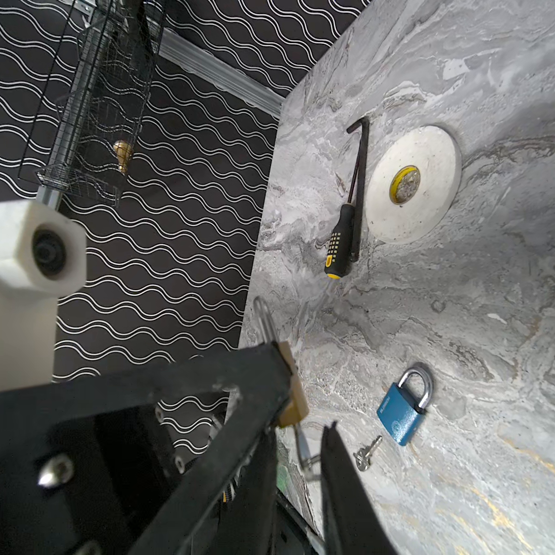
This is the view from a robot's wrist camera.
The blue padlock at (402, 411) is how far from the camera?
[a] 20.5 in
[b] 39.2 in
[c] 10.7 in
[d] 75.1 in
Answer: [c]
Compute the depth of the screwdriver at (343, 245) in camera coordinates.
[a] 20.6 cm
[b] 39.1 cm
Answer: [b]
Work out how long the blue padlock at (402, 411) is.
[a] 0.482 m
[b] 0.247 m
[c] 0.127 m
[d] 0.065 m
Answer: [d]
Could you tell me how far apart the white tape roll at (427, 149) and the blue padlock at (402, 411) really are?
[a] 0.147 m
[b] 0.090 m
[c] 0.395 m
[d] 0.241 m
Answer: [d]
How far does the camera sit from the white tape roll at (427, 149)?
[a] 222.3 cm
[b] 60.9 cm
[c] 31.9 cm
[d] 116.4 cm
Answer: [c]
